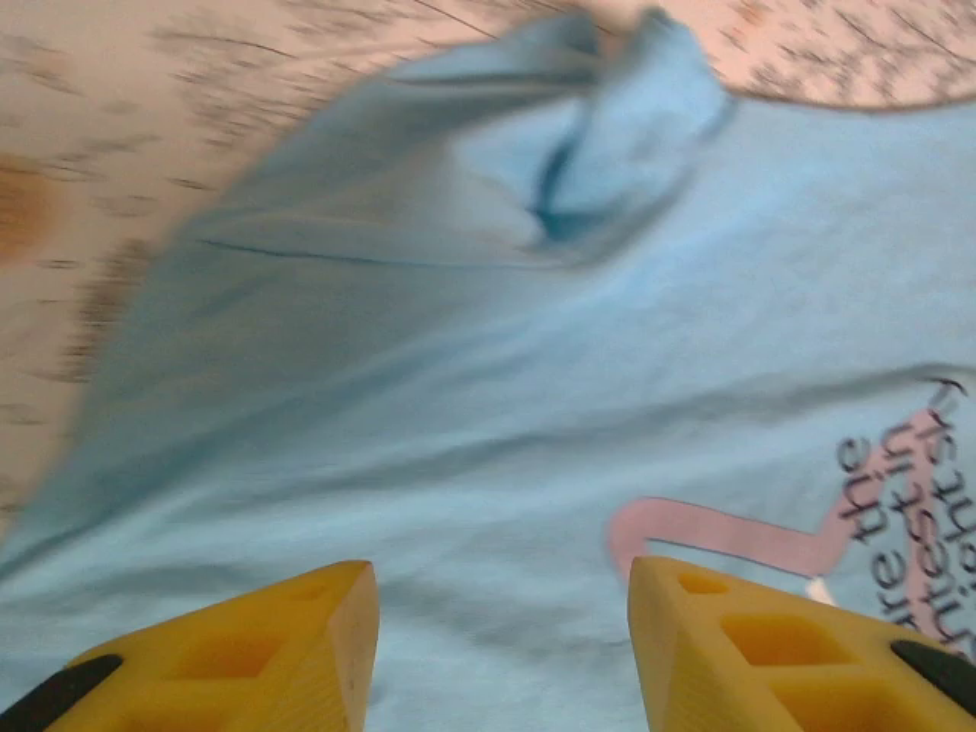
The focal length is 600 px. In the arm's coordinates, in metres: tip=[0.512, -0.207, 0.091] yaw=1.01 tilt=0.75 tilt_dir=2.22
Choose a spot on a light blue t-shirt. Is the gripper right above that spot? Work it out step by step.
Light blue t-shirt: at (554, 313)
Going straight down, the gripper lands at: (423, 555)
Offset right in the image ≈ 0.040 m
Offset up in the image ≈ 0.070 m
Image right, in the arm's axes = (cos(yaw), sin(yaw)) = (cos(1.01), sin(1.01)) = (0.532, 0.847)
Image up, in the arm's axes = (-sin(yaw), cos(yaw)) = (-0.847, 0.532)
Move = offset right × image right + offset up × image up = 0.040 × (0.532, 0.847) + 0.070 × (-0.847, 0.532) = (-0.038, 0.071) m
Target = tip + move = (0.512, -0.207) + (-0.038, 0.071) = (0.474, -0.136) m
Length of the move = √((-0.038)² + 0.071²) = 0.081 m
Lined up (within 0.02 m)? 0.081 ≥ 0.02, so no
